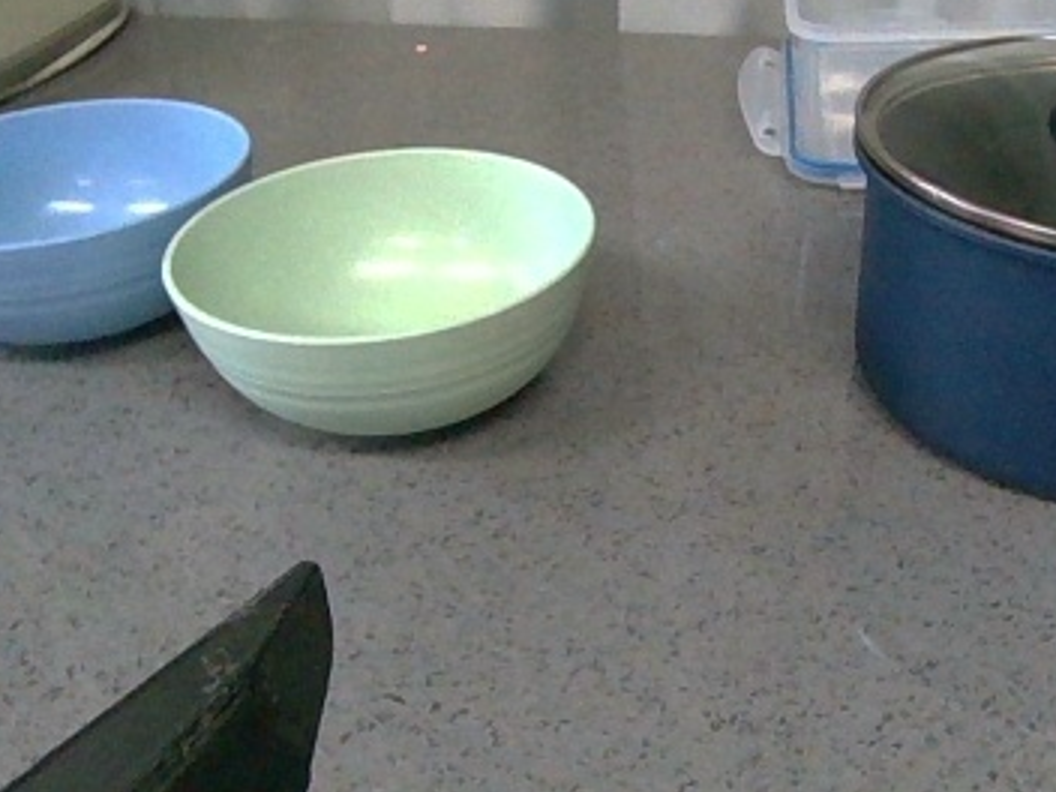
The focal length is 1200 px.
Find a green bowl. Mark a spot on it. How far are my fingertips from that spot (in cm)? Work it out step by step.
Where the fingertips would meet: pixel (794, 597), depth: about 10.0 cm
Green bowl: pixel (376, 292), depth: about 44.3 cm
Forward = object depth - fingertip depth = 44.3 - 10.0 = 34.3 cm
Right of the fingertips: about -12.8 cm
Down from the fingertips: about -3.6 cm
Total distance = sqrt(forward^2 + right^2 + down^2) = sqrt(34.3^2 + (-12.8)^2 + (-3.6)^2) = 36.8 cm
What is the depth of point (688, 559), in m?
0.34
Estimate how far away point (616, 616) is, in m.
0.32
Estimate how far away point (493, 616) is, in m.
0.32
